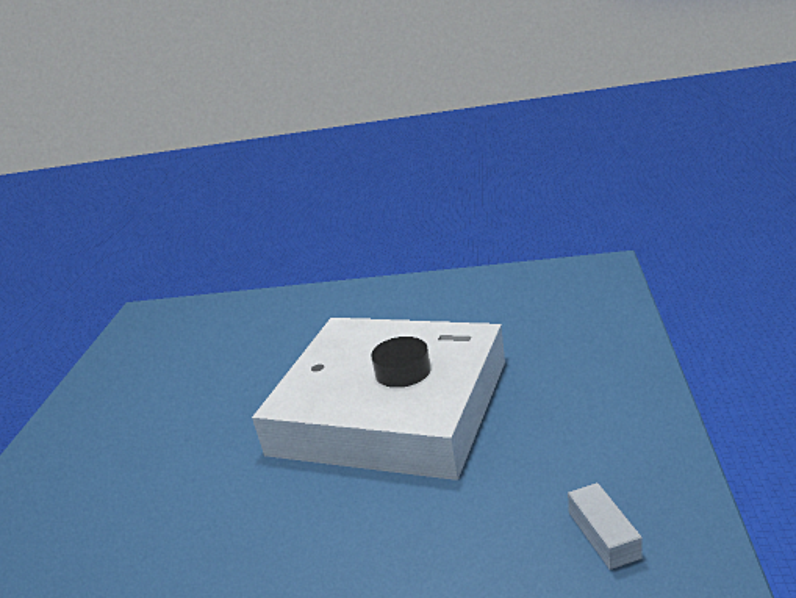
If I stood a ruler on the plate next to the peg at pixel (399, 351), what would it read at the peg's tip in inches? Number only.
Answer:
0.8
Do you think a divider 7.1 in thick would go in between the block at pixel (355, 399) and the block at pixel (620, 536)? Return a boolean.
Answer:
false
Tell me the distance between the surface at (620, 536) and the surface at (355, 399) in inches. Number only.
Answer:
9.0
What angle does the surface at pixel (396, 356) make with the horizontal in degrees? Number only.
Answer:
0
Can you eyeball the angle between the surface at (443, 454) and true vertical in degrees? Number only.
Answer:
0
